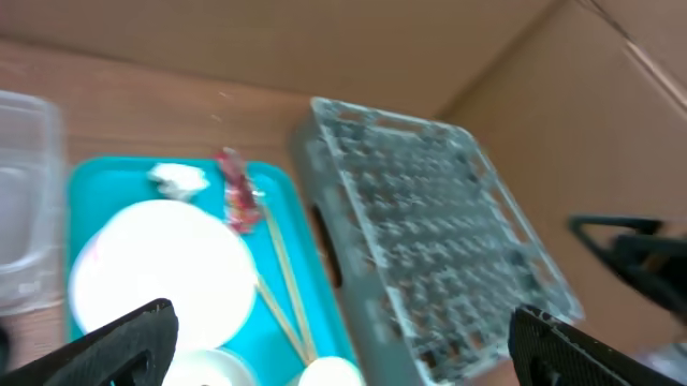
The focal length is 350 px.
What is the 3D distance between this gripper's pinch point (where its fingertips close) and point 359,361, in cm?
45.3

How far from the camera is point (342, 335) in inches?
19.20

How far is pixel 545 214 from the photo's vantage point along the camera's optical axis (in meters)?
0.903

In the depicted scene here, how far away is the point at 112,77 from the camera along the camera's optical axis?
1.740 ft

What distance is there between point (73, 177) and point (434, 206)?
57.2cm

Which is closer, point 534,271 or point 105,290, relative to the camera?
point 105,290

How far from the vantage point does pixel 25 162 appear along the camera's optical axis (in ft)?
1.290

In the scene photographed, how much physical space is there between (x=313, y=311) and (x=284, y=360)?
0.263 feet

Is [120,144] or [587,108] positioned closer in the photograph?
[120,144]

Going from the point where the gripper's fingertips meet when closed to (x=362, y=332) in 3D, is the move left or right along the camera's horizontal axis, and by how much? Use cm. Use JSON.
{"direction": "right", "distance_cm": 2.6}

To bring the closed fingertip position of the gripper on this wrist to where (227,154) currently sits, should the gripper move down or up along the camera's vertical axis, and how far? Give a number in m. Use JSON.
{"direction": "up", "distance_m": 0.094}

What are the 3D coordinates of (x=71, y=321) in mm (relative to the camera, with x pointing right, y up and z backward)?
(-273, -127, -345)

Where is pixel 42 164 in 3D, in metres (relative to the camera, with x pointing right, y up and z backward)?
(-0.353, 0.035, -0.403)

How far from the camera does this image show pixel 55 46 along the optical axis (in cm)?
50.5

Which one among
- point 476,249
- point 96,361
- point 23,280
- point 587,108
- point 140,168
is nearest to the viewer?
point 96,361

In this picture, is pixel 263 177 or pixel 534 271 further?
pixel 534 271

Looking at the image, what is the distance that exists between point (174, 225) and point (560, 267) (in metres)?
0.886

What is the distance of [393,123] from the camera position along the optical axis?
757 mm

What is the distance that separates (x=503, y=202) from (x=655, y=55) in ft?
1.454

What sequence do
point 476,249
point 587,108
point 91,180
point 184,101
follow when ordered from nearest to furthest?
point 91,180, point 184,101, point 476,249, point 587,108

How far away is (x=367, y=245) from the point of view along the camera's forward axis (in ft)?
1.628

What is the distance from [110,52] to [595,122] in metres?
1.014

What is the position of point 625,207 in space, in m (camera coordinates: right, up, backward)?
(0.634, -0.029, -0.779)

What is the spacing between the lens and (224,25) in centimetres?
57.1

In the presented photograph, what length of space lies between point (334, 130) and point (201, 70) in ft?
0.866

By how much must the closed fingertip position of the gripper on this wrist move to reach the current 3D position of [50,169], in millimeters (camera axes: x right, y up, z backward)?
(-281, 57, -236)

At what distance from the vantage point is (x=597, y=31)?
2.724 ft
